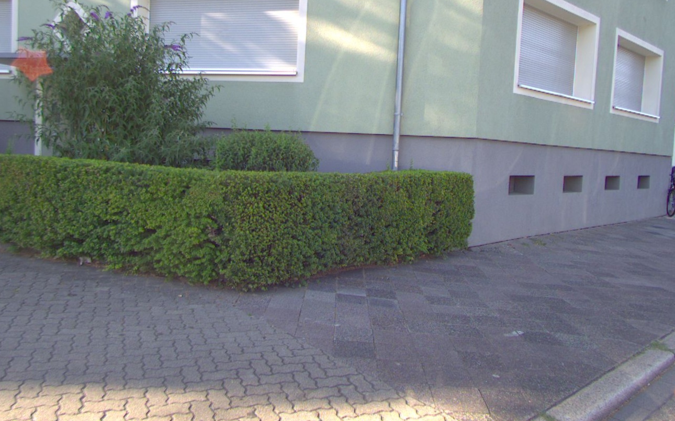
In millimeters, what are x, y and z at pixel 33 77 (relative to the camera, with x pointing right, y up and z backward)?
(-3540, 1489, -5705)

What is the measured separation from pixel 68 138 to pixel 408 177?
4.46 metres

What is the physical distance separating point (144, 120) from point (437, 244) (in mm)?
4043

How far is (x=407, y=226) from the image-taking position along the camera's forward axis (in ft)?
21.3

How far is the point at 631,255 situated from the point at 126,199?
24.5 ft

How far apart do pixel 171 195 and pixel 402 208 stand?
9.36 ft

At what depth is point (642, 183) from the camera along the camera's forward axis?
536 inches

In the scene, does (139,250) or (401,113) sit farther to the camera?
(401,113)

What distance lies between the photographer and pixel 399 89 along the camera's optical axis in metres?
7.72

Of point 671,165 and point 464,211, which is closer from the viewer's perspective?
point 464,211

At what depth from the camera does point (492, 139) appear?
8123mm

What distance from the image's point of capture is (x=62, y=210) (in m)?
5.08

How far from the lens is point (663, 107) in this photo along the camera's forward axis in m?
13.4

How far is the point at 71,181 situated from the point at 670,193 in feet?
48.6

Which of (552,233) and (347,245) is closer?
(347,245)

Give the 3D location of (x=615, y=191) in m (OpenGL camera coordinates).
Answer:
(5.97, 0.41, -11.77)

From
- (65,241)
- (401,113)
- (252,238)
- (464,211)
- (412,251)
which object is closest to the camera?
(252,238)

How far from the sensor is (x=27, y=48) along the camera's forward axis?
6.13 meters

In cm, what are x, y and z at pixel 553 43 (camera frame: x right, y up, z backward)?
(399, 301, -980)

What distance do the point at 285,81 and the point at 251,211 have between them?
13.0 feet

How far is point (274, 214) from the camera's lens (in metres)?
4.89

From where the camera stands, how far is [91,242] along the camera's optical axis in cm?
506

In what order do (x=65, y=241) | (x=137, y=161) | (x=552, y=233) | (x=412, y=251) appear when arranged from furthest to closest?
(x=552, y=233), (x=412, y=251), (x=137, y=161), (x=65, y=241)
